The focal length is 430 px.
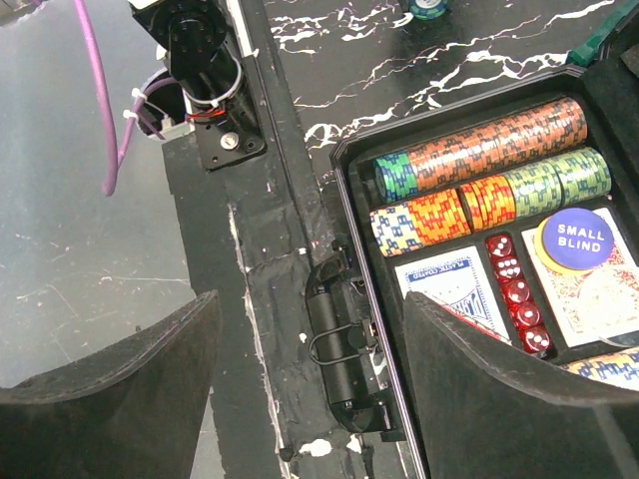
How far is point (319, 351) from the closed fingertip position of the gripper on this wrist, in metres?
0.216

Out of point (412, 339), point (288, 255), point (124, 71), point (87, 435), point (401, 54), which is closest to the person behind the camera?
point (87, 435)

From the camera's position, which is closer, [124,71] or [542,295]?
[542,295]

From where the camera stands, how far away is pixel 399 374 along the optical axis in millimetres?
304

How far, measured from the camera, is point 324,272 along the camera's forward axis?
36.3cm

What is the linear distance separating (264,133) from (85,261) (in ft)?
0.760

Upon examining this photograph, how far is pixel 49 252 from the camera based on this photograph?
466 mm

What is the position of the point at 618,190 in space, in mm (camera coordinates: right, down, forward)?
(220, -36, 318)

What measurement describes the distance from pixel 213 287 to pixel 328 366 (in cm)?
13.6

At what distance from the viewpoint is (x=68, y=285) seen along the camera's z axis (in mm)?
447

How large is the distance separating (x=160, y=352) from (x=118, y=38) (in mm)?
562

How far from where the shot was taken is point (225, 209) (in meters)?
0.431

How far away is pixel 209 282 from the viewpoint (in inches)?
16.13

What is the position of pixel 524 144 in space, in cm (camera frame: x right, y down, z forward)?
(16.0, -7.4, 33.8)

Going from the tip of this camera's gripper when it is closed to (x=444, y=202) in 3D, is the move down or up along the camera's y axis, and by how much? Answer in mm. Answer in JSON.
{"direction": "up", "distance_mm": 49}

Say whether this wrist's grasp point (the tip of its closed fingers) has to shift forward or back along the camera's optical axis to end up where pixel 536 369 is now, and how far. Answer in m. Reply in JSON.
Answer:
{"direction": "back", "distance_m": 0.068}

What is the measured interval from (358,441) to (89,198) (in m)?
0.378

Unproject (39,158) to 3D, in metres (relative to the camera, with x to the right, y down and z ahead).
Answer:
(-0.334, -0.097, 0.510)

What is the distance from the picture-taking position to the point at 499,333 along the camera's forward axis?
31.2 centimetres

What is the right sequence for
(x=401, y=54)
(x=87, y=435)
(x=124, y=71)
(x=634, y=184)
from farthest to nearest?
(x=124, y=71) > (x=401, y=54) > (x=634, y=184) > (x=87, y=435)

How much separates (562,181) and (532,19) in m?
0.195

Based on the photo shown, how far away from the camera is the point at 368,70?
44.0cm

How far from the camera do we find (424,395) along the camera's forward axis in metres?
0.118

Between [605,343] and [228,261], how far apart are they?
312 millimetres

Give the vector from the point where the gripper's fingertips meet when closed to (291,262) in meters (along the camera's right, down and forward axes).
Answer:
(-0.023, 0.001, 0.252)

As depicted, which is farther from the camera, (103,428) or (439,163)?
(439,163)

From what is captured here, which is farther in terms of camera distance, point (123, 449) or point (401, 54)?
point (401, 54)
